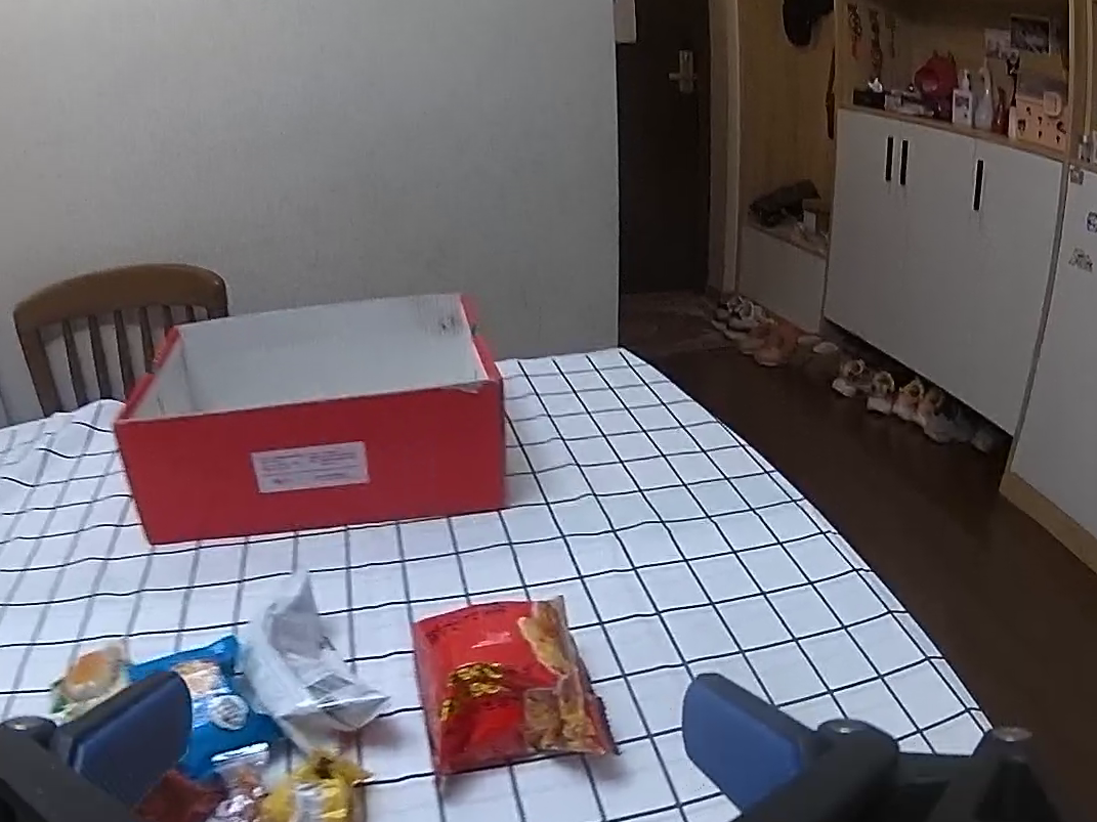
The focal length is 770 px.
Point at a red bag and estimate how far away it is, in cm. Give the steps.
Position in the image: (508, 687)
Endpoints: (422, 699), (585, 674)
Size in the image = √((585 - 422)² + (699 - 674)²) = 165 px
True size ≈ 8.3 cm
Distance from the camera = focal length × true size / size in the image = 770 × 8.3 / 165 = 38.7 cm
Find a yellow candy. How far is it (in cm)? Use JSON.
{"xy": [317, 808], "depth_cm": 31.8}
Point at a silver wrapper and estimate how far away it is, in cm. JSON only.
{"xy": [303, 662], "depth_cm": 41.7}
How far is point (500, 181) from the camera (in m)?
1.354
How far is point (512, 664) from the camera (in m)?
0.360
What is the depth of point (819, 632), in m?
0.431
